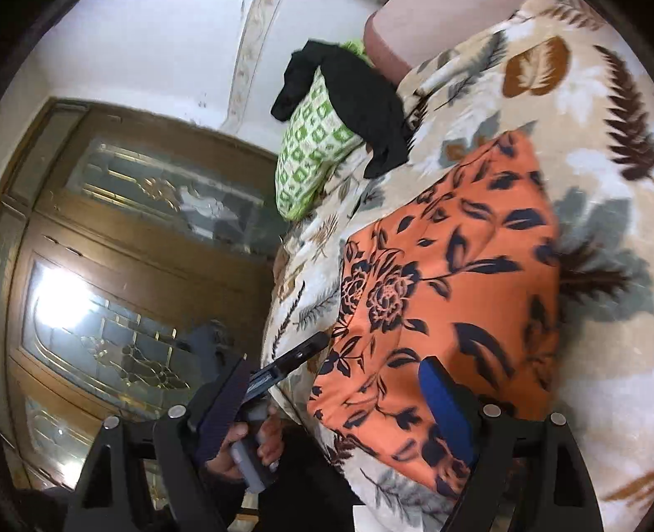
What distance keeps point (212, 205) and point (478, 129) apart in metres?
1.171

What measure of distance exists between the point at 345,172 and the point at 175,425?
2.089ft

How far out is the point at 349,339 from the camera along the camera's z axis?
0.259m

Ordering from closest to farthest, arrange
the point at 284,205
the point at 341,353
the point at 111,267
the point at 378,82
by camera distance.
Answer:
1. the point at 341,353
2. the point at 378,82
3. the point at 284,205
4. the point at 111,267

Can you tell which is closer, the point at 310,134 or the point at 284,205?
the point at 310,134

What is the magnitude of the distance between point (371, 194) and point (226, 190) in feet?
3.091

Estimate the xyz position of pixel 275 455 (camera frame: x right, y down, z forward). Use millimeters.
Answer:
(-63, 221, 237)

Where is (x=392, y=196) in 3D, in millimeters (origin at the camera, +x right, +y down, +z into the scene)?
(110, -120, 417)

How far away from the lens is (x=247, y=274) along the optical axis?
118.2 cm

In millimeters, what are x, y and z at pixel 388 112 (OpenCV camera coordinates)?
(121, -310, 437)

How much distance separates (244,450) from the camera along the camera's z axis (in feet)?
0.724

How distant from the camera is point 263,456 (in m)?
0.227

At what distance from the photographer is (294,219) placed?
2.646 ft

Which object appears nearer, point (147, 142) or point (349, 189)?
point (349, 189)

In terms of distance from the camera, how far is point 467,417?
66mm

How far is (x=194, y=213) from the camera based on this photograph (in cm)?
111.1

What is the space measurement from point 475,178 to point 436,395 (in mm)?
190

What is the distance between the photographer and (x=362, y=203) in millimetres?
513

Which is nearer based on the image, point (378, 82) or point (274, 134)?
point (378, 82)

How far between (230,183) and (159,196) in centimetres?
37.8

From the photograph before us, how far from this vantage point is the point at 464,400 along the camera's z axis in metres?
0.075

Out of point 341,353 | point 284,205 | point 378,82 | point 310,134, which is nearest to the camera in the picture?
point 341,353

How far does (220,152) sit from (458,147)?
1214 mm
